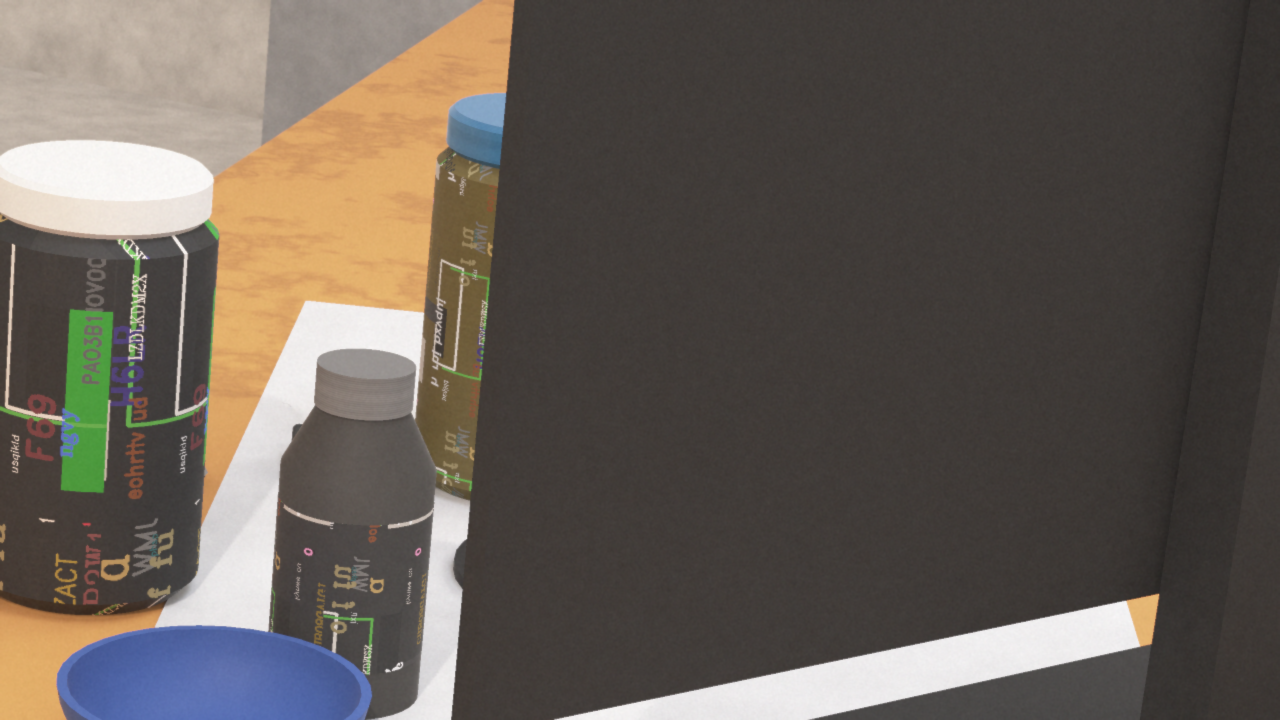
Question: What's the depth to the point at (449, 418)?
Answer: approximately 119.7 cm

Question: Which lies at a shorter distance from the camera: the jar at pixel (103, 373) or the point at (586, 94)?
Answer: the point at (586, 94)

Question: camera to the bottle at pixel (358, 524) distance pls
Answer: approximately 99.0 cm

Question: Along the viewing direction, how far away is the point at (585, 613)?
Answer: approximately 83.1 cm

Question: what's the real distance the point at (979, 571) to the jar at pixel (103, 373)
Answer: approximately 29.4 cm

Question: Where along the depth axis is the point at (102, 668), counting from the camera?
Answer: approximately 97.6 cm

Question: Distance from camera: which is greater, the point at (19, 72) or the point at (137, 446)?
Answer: the point at (19, 72)

